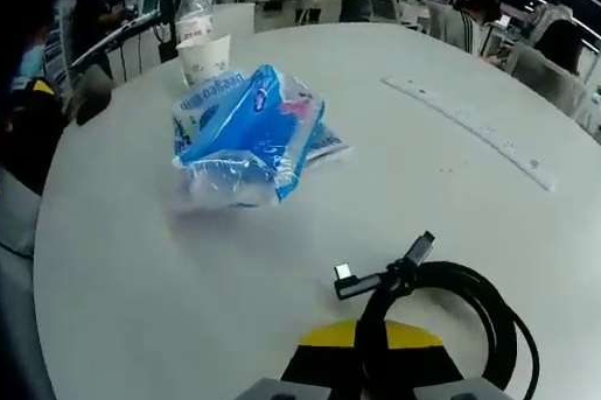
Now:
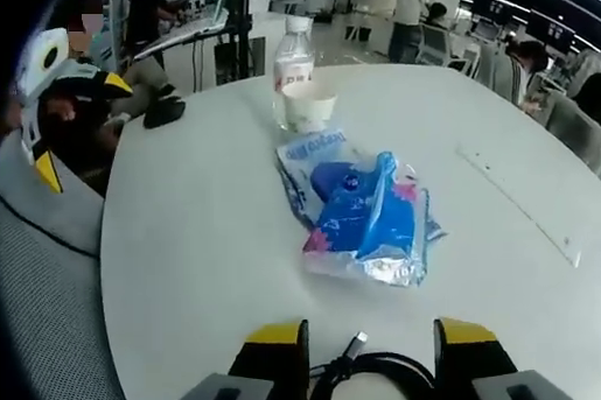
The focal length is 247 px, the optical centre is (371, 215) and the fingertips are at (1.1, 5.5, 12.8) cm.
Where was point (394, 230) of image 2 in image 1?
[265, 143]
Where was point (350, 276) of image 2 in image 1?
[213, 205]
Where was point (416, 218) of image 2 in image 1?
[297, 130]
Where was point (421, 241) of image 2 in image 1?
[299, 152]
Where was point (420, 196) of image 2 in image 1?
[312, 110]
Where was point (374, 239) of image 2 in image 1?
[215, 145]
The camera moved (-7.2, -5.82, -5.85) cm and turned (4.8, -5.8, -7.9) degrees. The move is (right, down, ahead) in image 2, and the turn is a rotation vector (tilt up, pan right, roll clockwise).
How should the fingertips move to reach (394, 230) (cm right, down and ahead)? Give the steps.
In image 1: (265, 143)
Lens distortion: too large to triangulate
Depth by eye ≈ 21.0 cm
Right of the camera = (x - centre x) · depth / focal length = (394 - 371) · 21.0 / 247 = 2.0 cm
Down from the camera = (y - centre y) · depth / focal length = (230 - 215) · 21.0 / 247 = 1.3 cm
From the fingertips = (right, down, depth) - fingertips = (2.0, 1.3, 21.0) - (1.1, 5.5, 12.8) = (0.9, -4.2, 8.2) cm
Between the fingers? no
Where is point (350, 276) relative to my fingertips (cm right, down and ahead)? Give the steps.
In image 1: (213, 205)
Lens distortion: too large to triangulate
Depth by eye ≈ 18.9 cm
Right of the camera = (x - centre x) · depth / focal length = (350 - 371) · 18.9 / 247 = -1.6 cm
Down from the camera = (y - centre y) · depth / focal length = (276 - 215) · 18.9 / 247 = 4.7 cm
From the fingertips = (right, down, depth) - fingertips = (-1.6, 4.7, 18.9) - (1.1, 5.5, 12.8) = (-2.7, -0.8, 6.1) cm
Between the fingers? no
